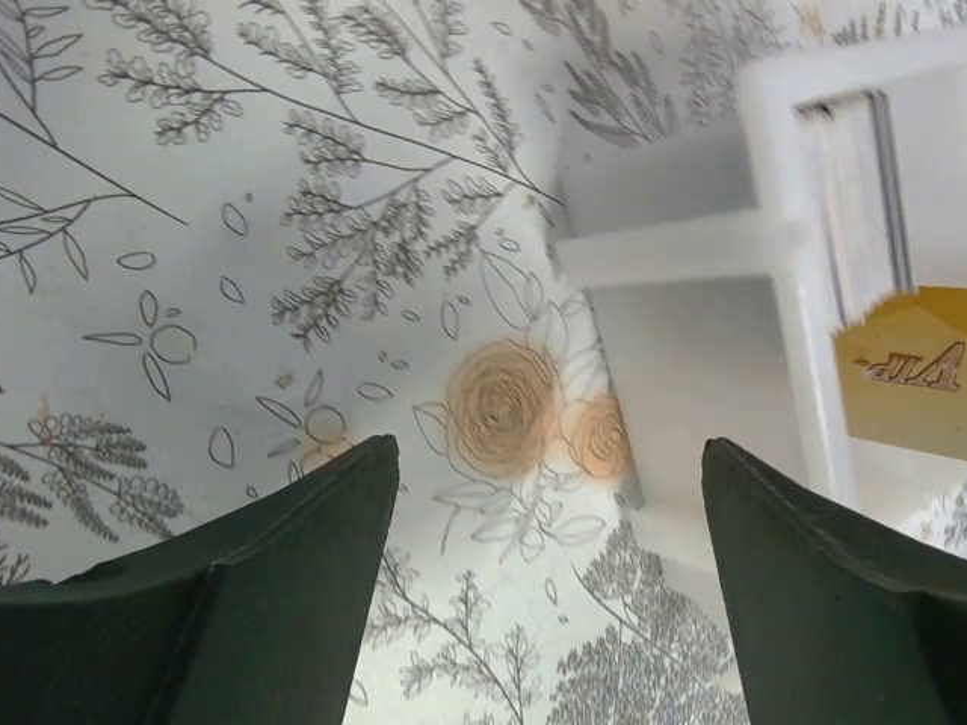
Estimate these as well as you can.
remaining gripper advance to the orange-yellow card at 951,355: 5 centimetres
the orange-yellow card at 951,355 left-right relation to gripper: Right
